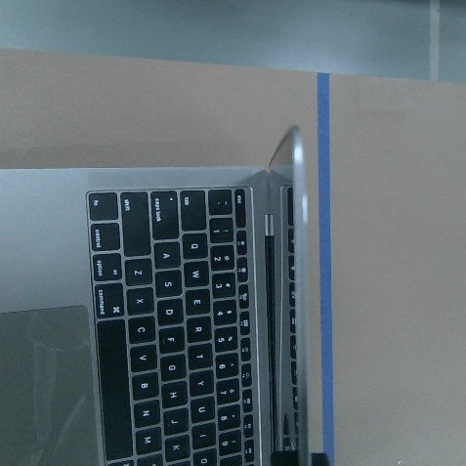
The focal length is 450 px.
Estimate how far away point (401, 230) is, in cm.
40.3
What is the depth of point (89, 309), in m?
0.276
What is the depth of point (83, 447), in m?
0.285
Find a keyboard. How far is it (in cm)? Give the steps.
Pixel: (172, 273)
Edges: (96, 332), (252, 326)
Size in the image = √((252 - 96)² + (332 - 326)²) = 156 px
Actual size ≈ 10.0 cm
Depth = focal length · actual size / size in the image = 450 · 10.0 / 156 = 28.8 cm
